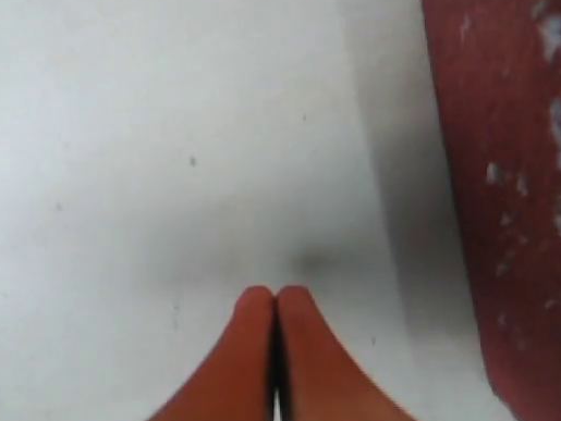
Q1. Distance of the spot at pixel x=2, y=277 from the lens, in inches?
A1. 5.4 in

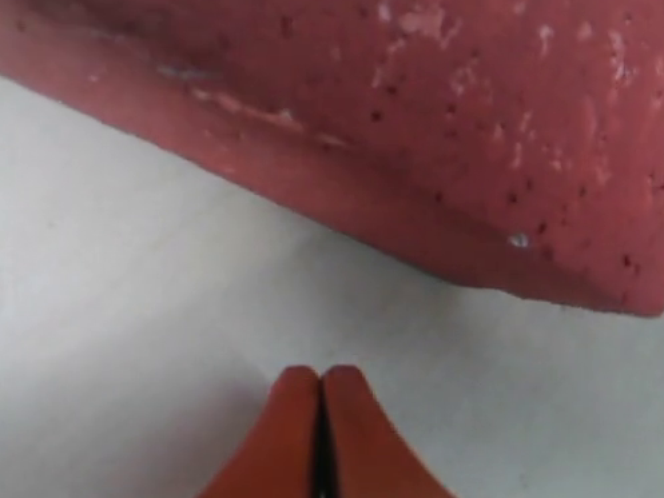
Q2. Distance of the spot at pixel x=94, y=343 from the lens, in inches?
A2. 5.1 in

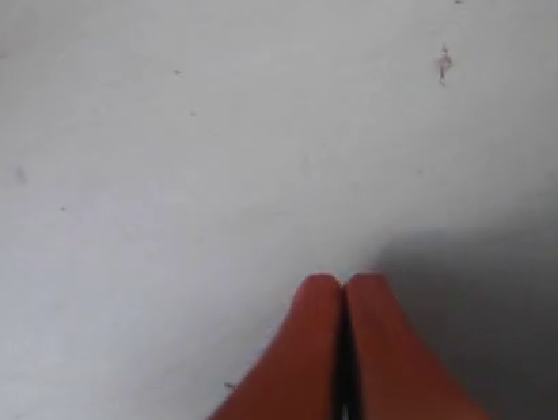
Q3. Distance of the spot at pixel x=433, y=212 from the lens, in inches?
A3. 5.4 in

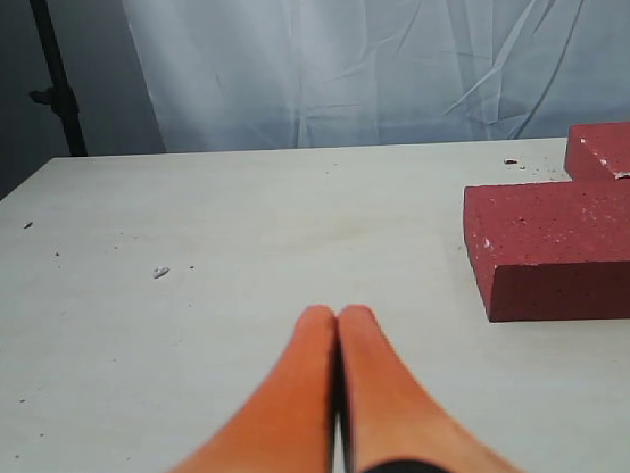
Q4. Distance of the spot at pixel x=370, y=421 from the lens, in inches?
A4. 3.0 in

